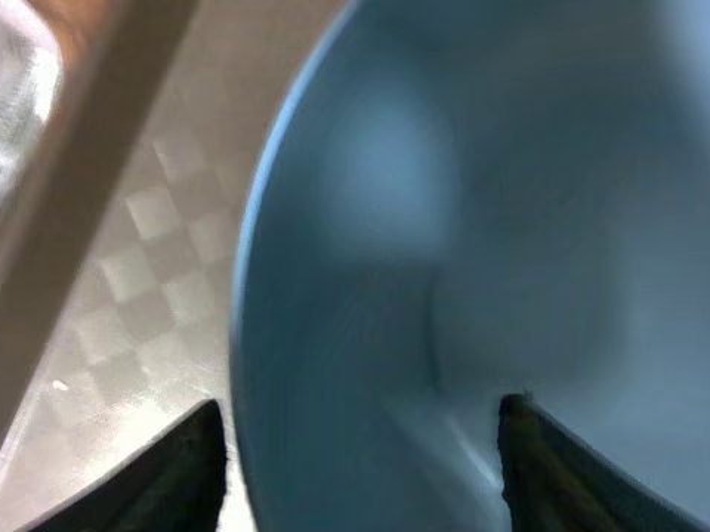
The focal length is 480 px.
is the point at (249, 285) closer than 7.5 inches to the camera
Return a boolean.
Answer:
true
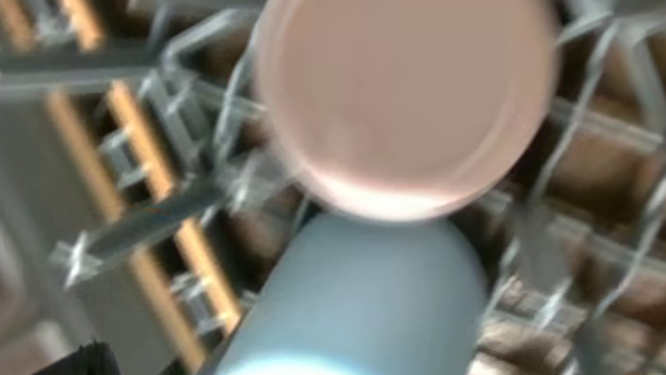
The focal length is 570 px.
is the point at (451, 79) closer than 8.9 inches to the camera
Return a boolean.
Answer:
true
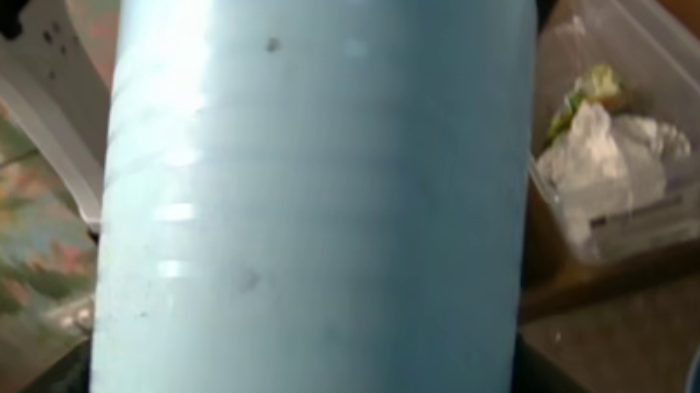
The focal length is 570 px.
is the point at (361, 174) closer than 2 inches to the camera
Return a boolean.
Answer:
false
